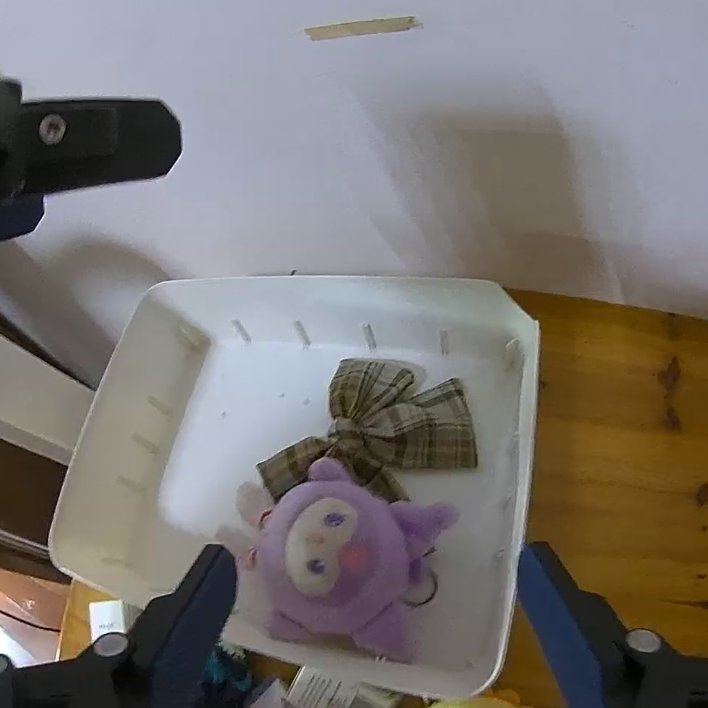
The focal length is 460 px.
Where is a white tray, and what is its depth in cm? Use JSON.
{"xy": [217, 375], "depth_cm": 39.7}
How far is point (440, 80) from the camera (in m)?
0.23
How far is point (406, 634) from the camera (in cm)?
25.3
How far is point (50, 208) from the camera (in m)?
0.37
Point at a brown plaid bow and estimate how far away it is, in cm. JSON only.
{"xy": [378, 431], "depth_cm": 32.4}
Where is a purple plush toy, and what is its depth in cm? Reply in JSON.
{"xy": [341, 552], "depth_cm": 24.5}
